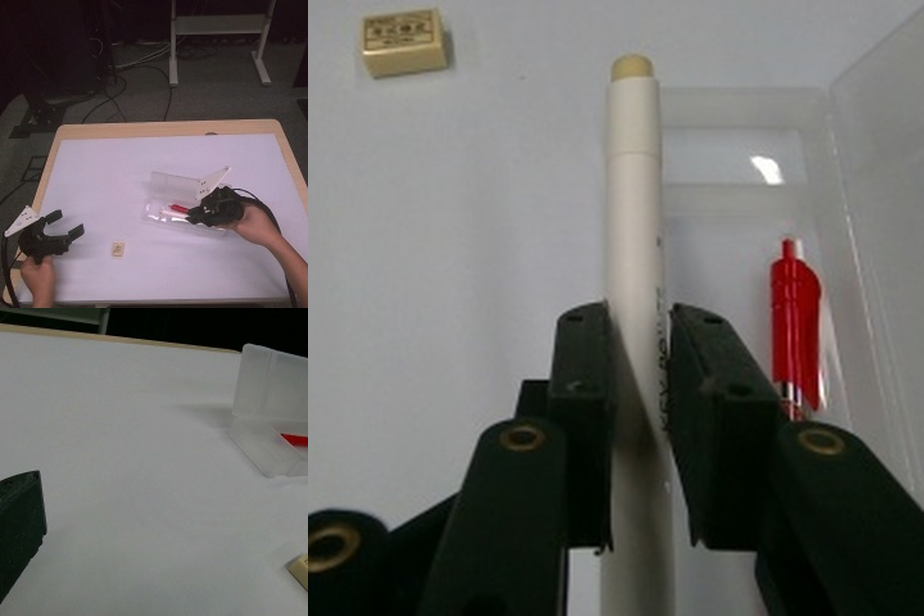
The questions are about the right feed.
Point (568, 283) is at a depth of 19.7 cm.
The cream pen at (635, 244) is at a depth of 9.6 cm.
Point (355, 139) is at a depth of 21.5 cm.
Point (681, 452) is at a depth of 8.5 cm.
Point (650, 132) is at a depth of 10.8 cm.
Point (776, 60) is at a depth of 24.0 cm.
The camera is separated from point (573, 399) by 7.1 cm.
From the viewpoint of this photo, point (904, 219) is 18.3 cm away.
